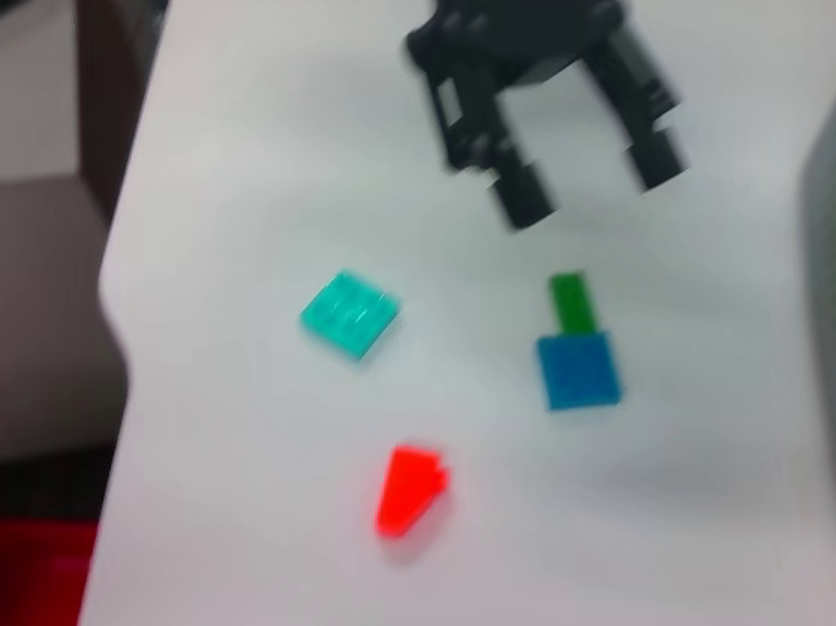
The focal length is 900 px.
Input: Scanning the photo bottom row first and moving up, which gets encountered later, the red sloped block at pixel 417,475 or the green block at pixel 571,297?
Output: the green block
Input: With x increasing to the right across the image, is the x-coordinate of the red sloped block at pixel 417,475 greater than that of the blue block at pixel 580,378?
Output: no
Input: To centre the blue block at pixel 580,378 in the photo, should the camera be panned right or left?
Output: right
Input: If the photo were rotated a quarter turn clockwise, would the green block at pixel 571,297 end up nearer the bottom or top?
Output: bottom
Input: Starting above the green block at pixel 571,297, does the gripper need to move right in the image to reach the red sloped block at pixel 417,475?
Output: no
